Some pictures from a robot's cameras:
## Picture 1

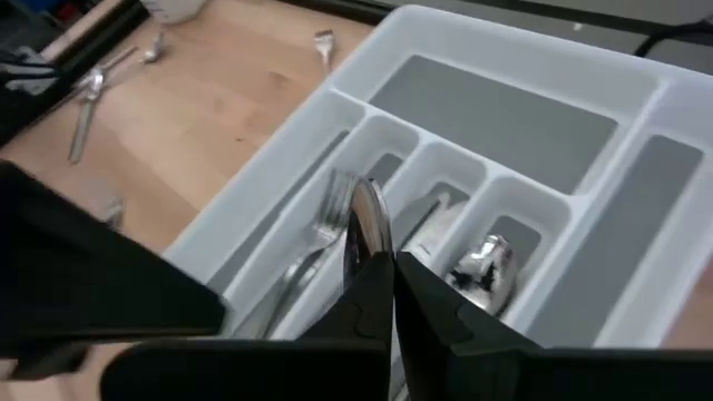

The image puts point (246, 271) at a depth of 11.5 inches.
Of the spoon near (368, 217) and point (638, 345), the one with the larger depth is point (638, 345).
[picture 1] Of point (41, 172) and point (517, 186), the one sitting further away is point (41, 172).
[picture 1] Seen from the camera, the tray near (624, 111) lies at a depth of 11.0 inches.
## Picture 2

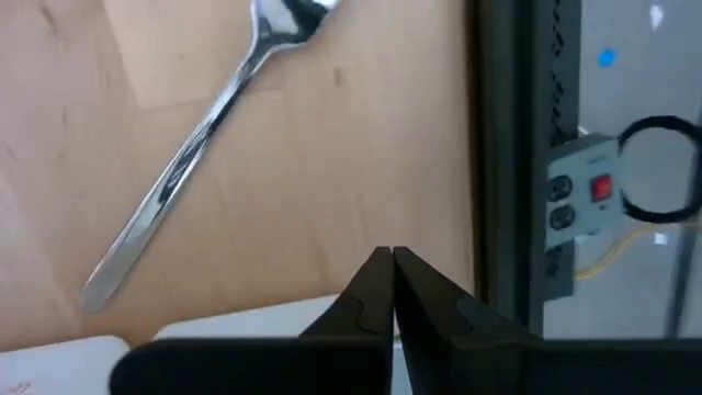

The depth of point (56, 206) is 4.6 inches.
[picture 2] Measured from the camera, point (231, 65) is 4.2 inches away.
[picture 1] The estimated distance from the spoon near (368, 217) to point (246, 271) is 7.9 inches.
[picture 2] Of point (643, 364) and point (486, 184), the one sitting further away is point (486, 184).
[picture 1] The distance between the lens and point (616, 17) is 54.7 inches.
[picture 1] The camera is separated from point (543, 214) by 10.0 inches.
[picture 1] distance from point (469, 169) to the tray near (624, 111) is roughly 5.2 inches
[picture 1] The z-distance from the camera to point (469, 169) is 11.0 inches.
